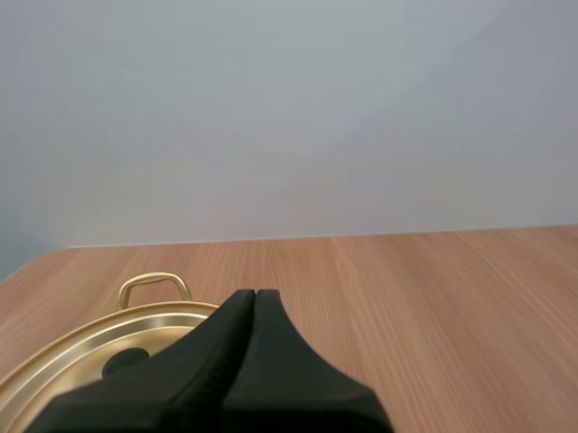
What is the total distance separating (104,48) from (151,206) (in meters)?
0.198

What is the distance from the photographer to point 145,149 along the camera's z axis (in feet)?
1.469

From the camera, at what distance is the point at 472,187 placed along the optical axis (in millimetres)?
487

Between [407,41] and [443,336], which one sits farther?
[407,41]

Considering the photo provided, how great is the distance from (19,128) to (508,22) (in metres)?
0.598

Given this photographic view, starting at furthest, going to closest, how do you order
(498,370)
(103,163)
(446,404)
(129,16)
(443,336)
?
(103,163) → (129,16) → (443,336) → (498,370) → (446,404)

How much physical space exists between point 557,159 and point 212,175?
468 mm

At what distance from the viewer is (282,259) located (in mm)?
457

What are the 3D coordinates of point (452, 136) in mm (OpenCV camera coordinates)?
(205, -103, 456)

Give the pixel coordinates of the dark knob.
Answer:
[124, 362]

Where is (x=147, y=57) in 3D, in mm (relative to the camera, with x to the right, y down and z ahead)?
(-170, -183, 401)

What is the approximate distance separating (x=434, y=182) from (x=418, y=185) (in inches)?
0.89

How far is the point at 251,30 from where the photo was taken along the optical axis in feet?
1.295

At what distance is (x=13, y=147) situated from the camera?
440 mm

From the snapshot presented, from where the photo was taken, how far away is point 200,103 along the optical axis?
0.426 metres

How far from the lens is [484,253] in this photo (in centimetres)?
45.4

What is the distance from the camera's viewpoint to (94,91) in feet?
1.361

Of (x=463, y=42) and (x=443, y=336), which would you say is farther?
(x=463, y=42)
